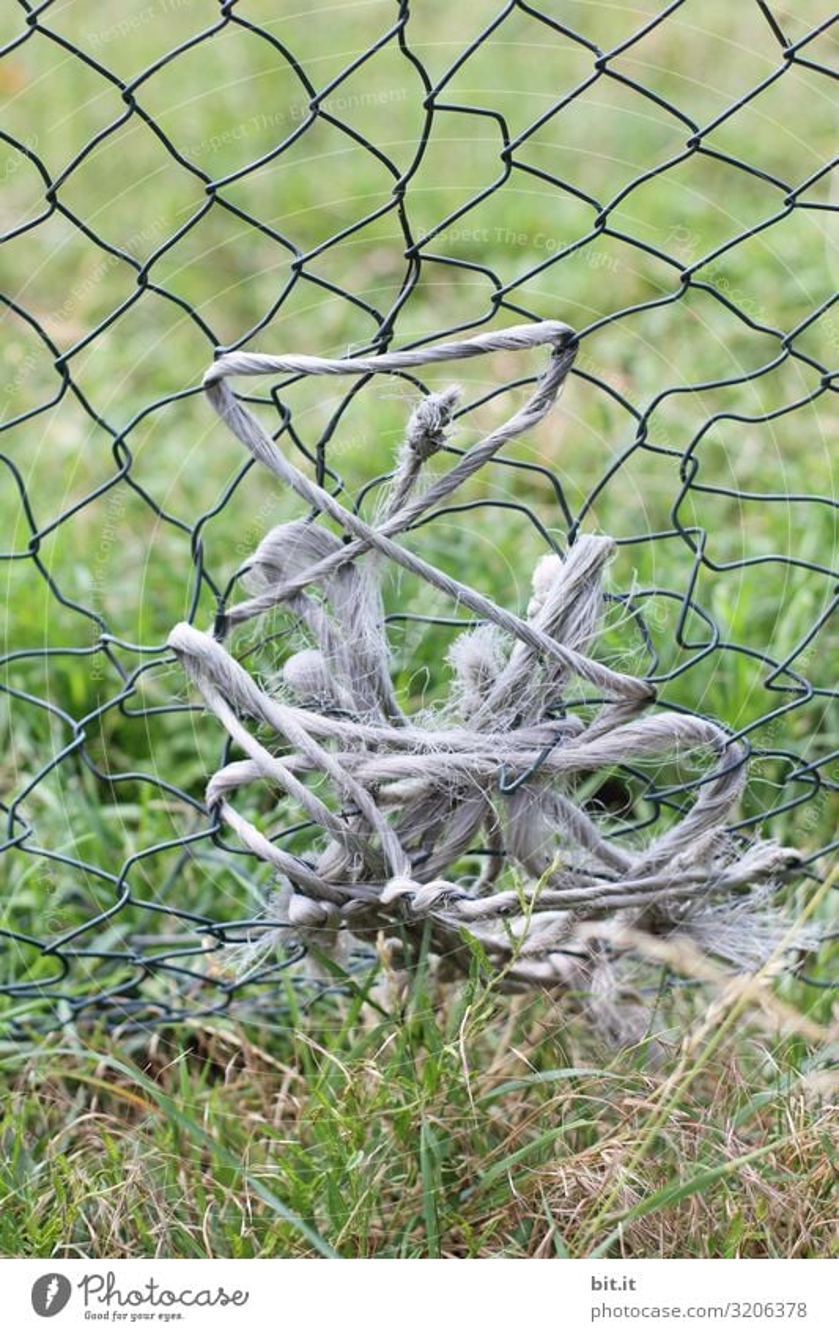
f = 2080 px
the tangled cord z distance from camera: 81 centimeters
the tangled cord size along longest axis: 29 centimeters
